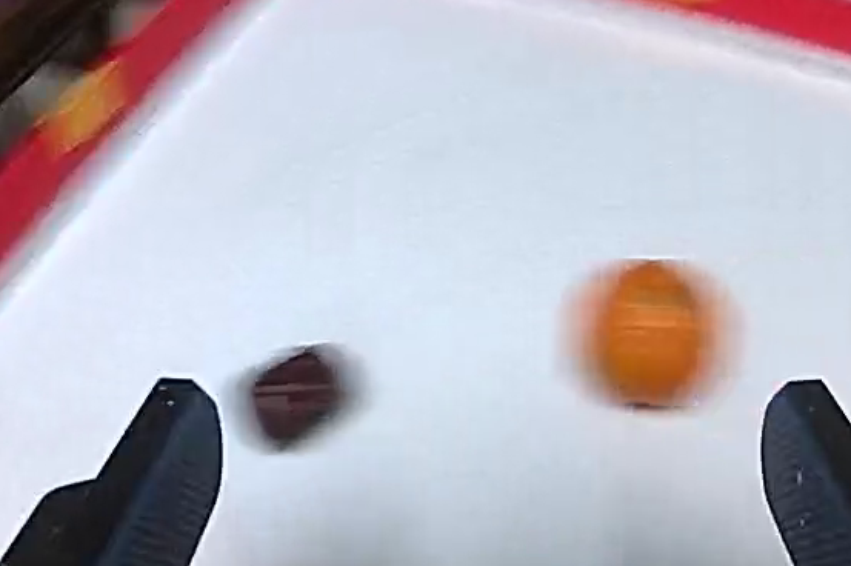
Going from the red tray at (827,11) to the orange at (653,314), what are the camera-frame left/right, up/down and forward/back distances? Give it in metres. left by 0.077 metres, then down by 0.080 metres, then back by 0.104 metres
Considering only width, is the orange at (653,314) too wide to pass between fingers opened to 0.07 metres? no
